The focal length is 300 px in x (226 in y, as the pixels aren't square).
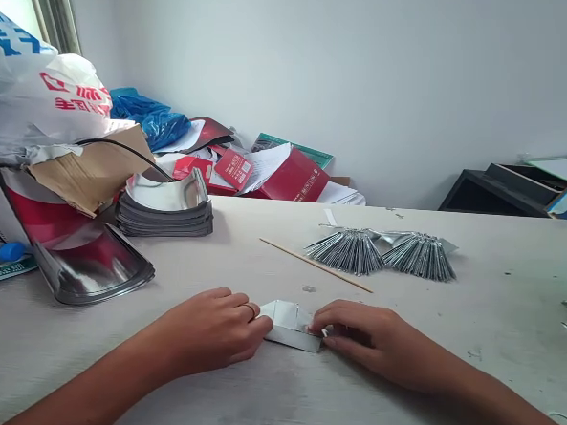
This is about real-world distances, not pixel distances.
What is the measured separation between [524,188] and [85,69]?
1341 millimetres

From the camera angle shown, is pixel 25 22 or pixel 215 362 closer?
pixel 215 362

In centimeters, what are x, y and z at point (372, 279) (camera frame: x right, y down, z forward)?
(12.1, 12.4, 46.9)

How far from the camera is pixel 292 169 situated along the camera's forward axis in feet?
3.393

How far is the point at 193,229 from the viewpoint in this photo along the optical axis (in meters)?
0.482

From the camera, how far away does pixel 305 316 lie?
1.269 feet

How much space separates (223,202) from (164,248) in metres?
0.200

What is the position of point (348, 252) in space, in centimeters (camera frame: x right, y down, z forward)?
(9.2, 7.6, 48.2)

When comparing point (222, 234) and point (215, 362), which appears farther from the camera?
point (222, 234)

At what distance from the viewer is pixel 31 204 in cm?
35.1

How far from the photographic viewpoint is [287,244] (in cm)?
50.8

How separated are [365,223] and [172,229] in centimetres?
36.2

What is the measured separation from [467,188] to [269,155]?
31.21 inches

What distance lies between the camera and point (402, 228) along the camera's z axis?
0.612 metres

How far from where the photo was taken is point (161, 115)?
2.960 ft

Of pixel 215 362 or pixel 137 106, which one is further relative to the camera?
pixel 137 106

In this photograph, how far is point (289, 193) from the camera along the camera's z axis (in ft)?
3.321

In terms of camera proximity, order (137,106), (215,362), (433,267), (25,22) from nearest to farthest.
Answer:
(215,362) → (433,267) → (25,22) → (137,106)

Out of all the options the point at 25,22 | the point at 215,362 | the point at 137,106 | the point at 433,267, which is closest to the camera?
the point at 215,362

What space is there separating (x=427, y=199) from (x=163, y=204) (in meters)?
1.229

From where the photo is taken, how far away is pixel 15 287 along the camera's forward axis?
0.341 m

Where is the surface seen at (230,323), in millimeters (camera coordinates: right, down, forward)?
(-49, 131, 277)

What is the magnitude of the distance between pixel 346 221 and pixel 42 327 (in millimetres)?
506
